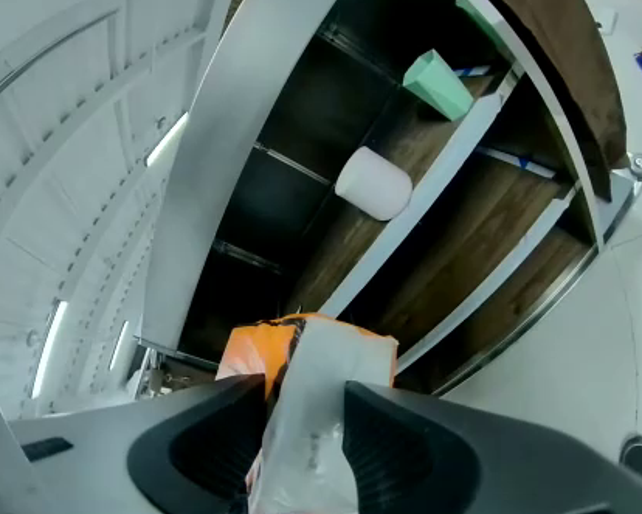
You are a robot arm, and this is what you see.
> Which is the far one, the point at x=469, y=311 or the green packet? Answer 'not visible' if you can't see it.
not visible
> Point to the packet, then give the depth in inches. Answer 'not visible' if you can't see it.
x=306, y=443, 3.6 inches
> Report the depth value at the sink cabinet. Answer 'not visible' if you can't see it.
not visible
